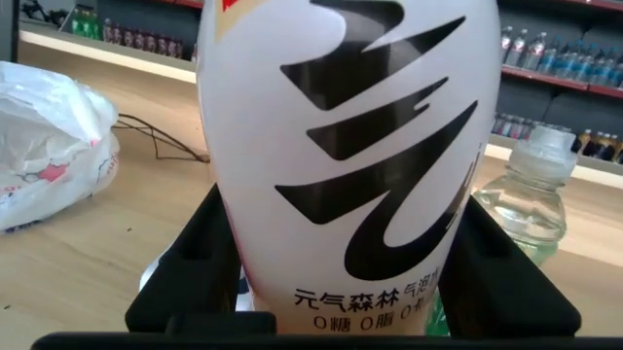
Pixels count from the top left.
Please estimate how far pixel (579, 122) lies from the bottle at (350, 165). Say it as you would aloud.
One hundred ninety-four centimetres.

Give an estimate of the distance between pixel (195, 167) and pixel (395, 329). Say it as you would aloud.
Fifty-three centimetres.

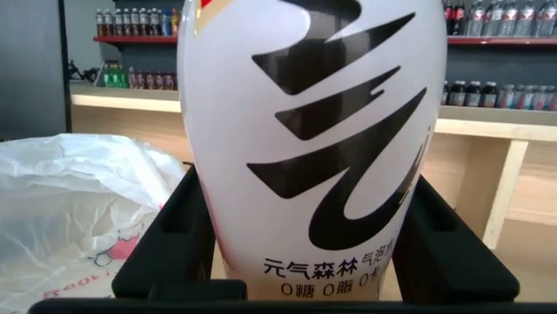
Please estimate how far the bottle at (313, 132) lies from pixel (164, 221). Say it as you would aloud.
Five centimetres.

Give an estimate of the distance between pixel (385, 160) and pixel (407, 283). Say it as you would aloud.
Five centimetres.

